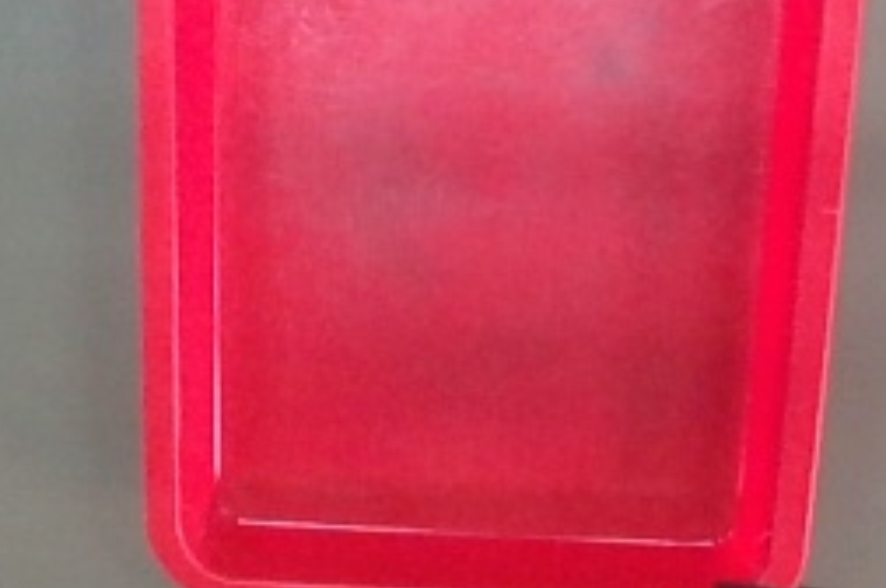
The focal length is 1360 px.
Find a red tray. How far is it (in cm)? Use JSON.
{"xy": [499, 33], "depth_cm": 52.4}
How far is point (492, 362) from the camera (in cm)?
55.3
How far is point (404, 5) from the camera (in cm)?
52.3
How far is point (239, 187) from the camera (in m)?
0.539
